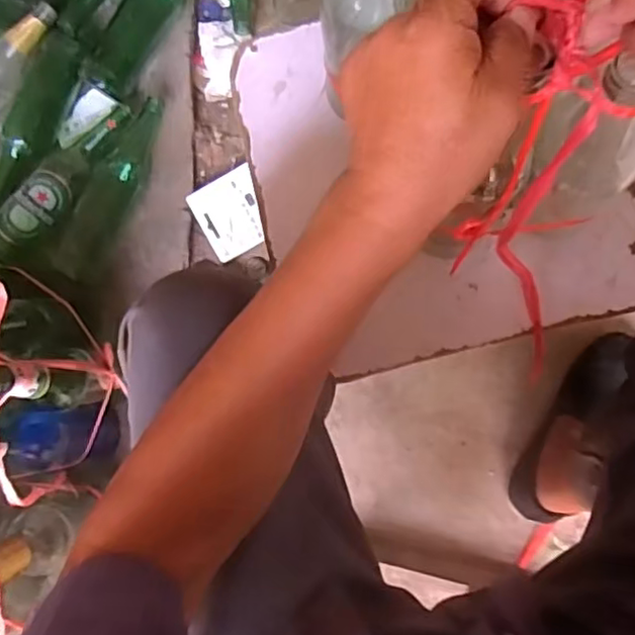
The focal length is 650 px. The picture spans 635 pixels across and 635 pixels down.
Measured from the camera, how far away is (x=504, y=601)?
49.8cm

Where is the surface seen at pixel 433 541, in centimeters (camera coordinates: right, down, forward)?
(14.7, 28.3, 82.3)

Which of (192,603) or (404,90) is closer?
(404,90)

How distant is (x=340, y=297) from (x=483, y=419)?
0.556m

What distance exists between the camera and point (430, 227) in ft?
0.974

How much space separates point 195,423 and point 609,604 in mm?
305

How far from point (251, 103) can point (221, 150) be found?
0.300 metres

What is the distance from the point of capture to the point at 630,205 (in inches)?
21.63

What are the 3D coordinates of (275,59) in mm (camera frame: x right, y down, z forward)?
(-39, -240, 599)

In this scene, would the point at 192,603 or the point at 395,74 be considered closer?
the point at 395,74

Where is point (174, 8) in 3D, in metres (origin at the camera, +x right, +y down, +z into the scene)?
(-0.187, -0.405, 0.844)

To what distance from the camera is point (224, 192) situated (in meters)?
0.873

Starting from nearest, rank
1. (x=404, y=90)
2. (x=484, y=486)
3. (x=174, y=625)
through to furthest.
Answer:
(x=404, y=90) < (x=174, y=625) < (x=484, y=486)

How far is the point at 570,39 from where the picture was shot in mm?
322

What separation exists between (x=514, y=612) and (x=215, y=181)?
0.629 meters

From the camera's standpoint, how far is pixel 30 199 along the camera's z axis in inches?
31.51

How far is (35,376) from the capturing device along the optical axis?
0.627 meters

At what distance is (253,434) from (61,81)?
2.302 feet

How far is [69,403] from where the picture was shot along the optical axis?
26.75 inches

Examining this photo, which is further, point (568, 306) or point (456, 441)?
point (456, 441)

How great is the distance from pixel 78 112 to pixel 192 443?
69.6 cm

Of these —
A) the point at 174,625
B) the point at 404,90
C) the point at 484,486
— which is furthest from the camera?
the point at 484,486

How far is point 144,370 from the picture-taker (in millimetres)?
387
